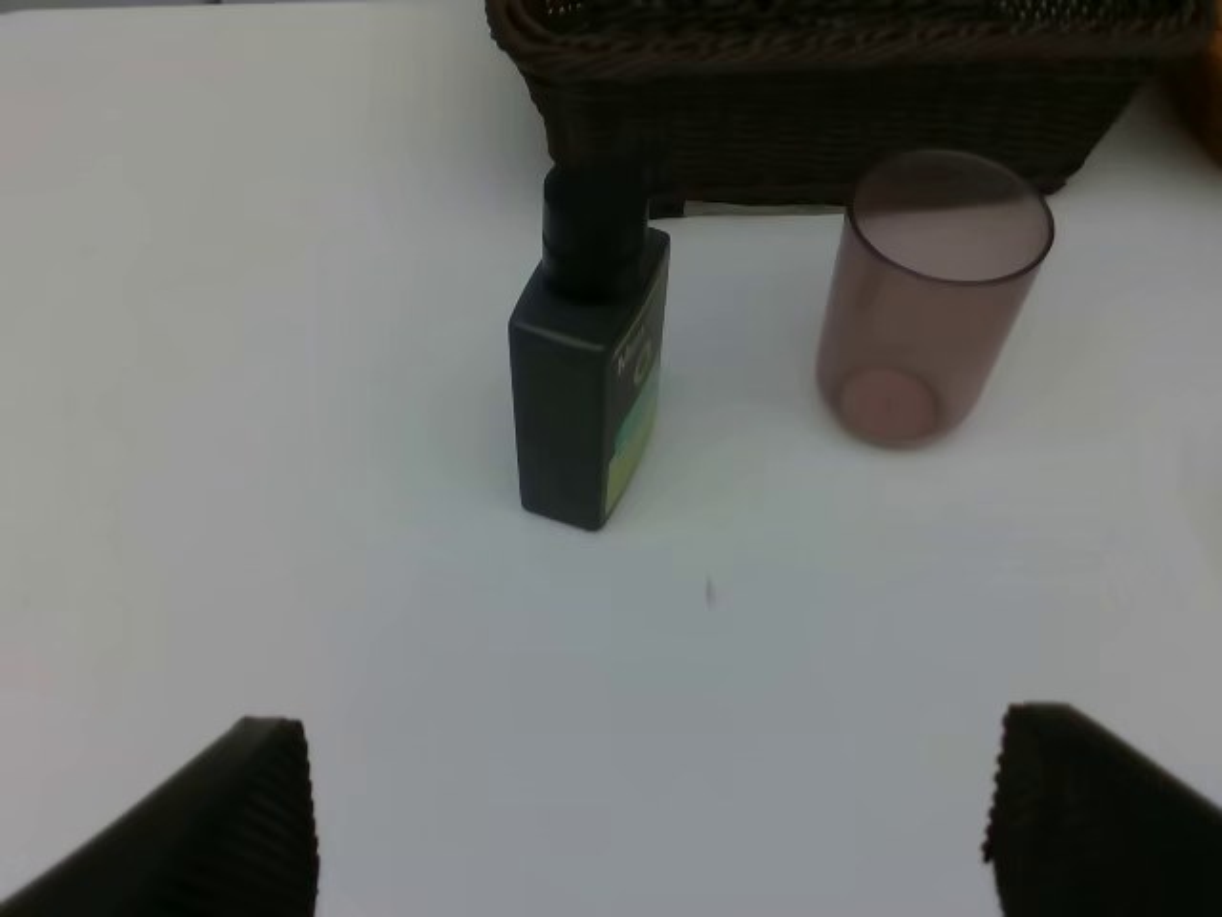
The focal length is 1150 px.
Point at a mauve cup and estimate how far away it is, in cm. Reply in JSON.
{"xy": [928, 297], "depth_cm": 37.8}
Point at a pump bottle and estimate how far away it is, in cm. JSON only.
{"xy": [587, 373], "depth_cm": 34.7}
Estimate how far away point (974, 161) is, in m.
0.403
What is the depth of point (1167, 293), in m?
0.510
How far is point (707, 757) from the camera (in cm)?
37.0
